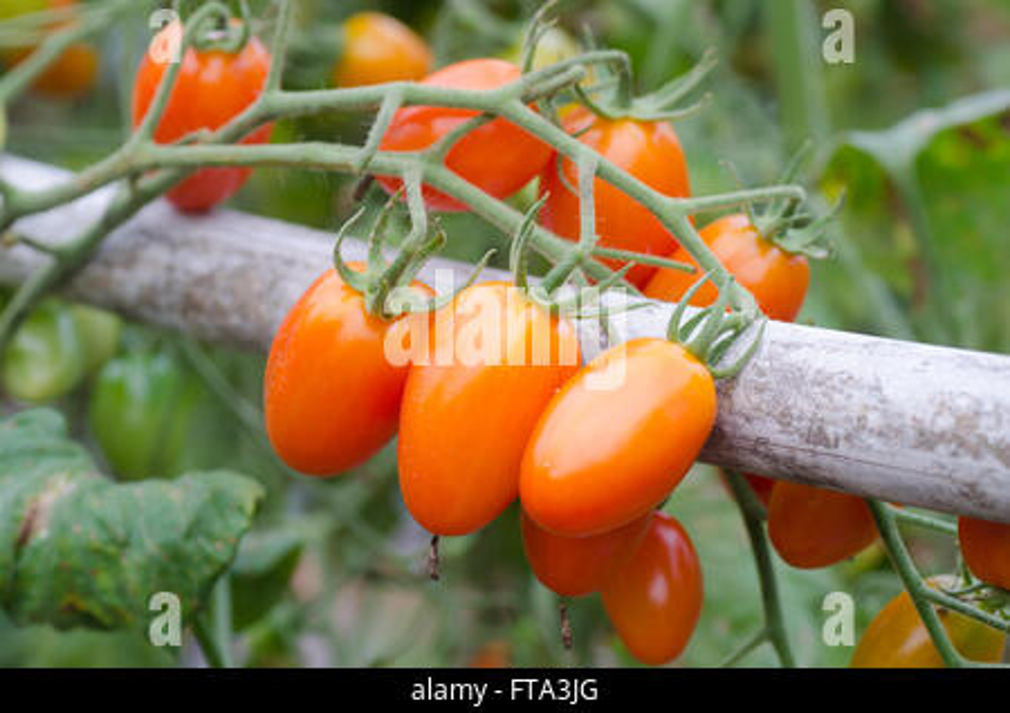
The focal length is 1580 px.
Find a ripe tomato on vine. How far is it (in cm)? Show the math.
Pixel: (479, 404)
Edges: (429, 530), (519, 292)
Size in pixels = √((519 − 429)² + (530 − 292)²) = 254 px
True size ≈ 5.3 cm
Distance from the camera = focal length × true size / size in pixels = 1580 × 5.3 / 254 = 33.0 cm
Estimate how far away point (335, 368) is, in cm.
34.1
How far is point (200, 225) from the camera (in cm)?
44.9
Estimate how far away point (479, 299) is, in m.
0.329
